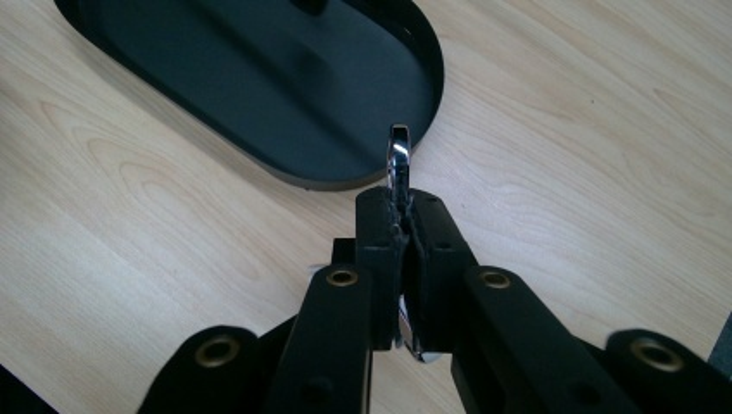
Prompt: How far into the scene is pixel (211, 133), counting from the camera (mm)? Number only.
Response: 265

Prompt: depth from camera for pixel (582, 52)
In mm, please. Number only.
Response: 293

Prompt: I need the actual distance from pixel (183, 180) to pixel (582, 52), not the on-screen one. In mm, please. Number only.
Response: 315

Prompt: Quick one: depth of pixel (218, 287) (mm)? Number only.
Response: 246

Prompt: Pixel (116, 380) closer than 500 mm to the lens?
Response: yep

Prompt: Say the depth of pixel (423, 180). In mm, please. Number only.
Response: 266

